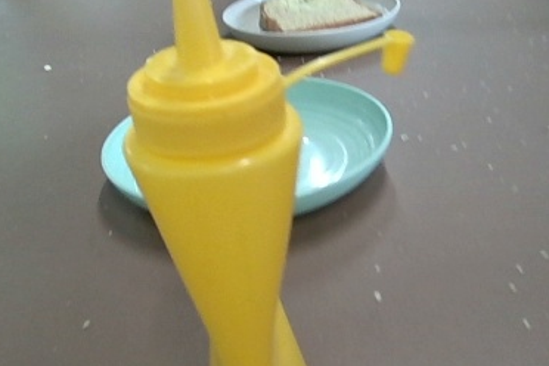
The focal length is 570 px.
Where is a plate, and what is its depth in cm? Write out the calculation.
Position in the image: (239, 16)
Opposite edges: (223, 19), (394, 19)
Size in pixels = 394 - 223 = 171 px
Physical size ~ 19.2 cm
Distance from the camera = focal length * physical size / size in pixels = 570 * 19.2 / 171 = 64.0 cm
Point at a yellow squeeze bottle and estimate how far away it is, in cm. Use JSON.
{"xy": [213, 139], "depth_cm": 12.8}
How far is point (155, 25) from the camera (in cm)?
72.5
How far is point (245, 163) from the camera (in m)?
0.131
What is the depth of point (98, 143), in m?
0.457
